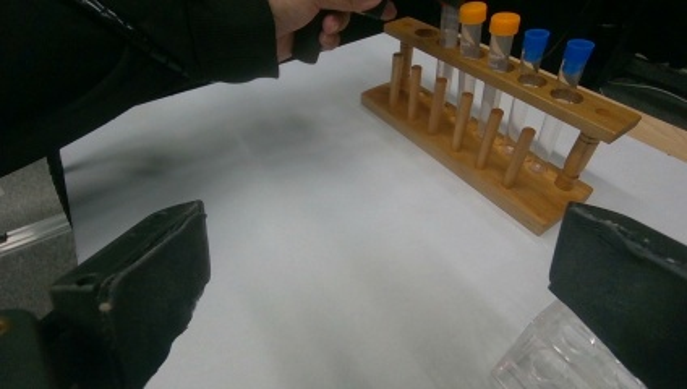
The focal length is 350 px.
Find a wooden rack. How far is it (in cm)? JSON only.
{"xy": [530, 193], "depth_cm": 29.0}
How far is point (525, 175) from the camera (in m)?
0.305
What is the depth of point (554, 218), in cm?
27.2
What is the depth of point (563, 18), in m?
1.279
